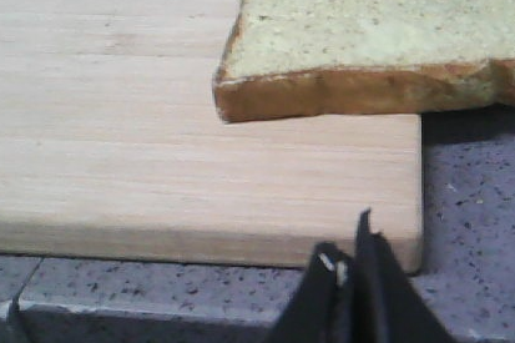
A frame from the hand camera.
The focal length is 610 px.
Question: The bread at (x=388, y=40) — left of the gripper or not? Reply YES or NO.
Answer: NO

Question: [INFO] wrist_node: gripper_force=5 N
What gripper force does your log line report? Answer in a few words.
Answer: 5 N

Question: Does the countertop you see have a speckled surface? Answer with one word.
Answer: Yes

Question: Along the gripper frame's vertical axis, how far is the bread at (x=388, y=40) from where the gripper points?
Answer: up by 0.012 m

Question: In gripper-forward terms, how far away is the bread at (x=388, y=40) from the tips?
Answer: approximately 0.153 m

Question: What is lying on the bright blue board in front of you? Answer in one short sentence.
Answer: The board is not blue but light tan, and a slice of bread is lying on it.

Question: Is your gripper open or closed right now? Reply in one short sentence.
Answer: My gripper looks closed, with its fingers together.

